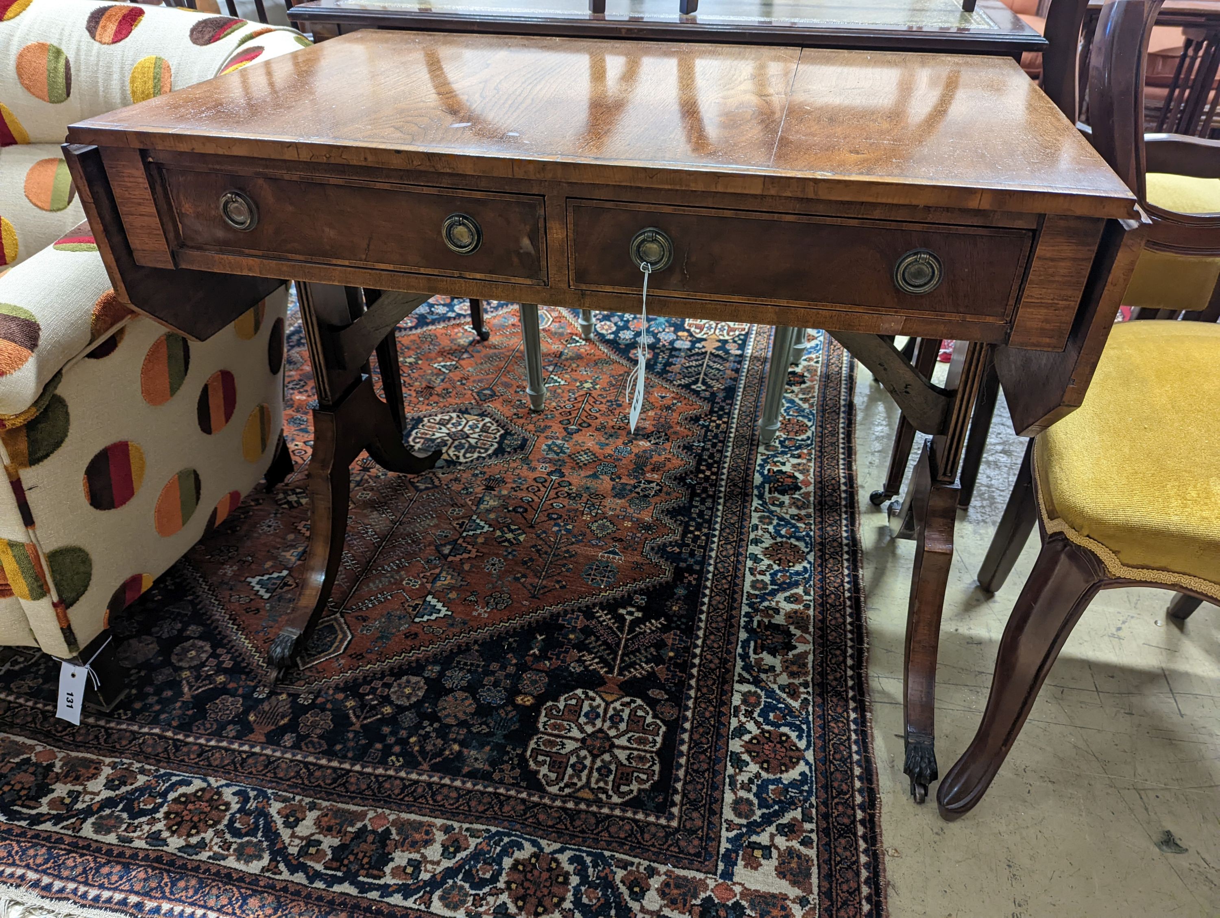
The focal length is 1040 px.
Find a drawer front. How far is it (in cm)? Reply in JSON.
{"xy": [796, 259], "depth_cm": 91.6}
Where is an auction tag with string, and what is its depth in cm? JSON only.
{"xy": [641, 352], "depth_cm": 99.2}
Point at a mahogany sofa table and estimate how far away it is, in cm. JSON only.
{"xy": [609, 198], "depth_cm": 91.5}
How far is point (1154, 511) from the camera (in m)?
0.973
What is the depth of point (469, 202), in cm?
94.6
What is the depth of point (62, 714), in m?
1.268
